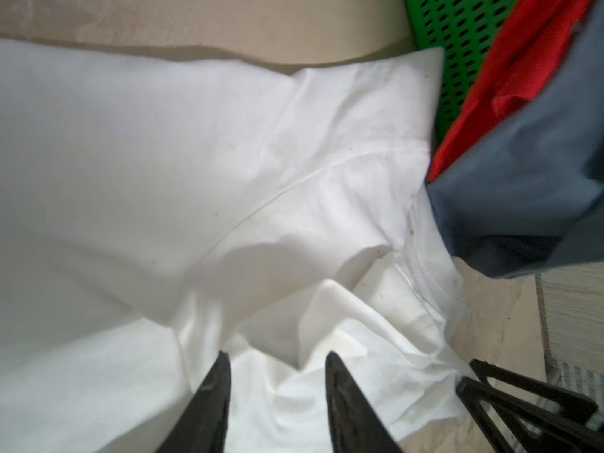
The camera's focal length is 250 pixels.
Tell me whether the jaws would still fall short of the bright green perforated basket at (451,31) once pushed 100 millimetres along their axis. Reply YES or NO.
YES
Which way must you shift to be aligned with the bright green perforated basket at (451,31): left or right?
Right, I think.
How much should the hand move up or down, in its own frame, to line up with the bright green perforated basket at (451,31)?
It's 122 millimetres up in the gripper's frame.
